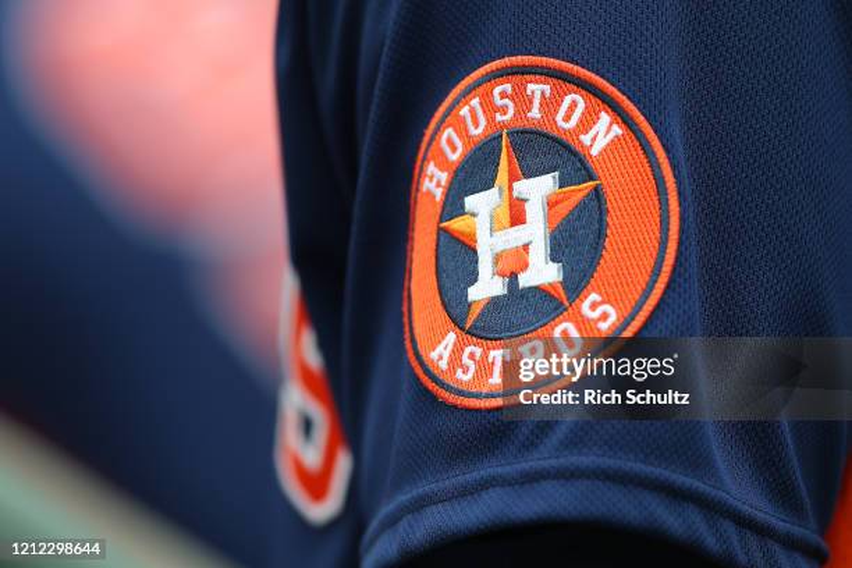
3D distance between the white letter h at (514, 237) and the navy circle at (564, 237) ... 0.014 m
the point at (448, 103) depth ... 0.429 m
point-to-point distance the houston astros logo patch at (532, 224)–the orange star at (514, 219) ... 0.006 m
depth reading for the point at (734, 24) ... 0.417 m
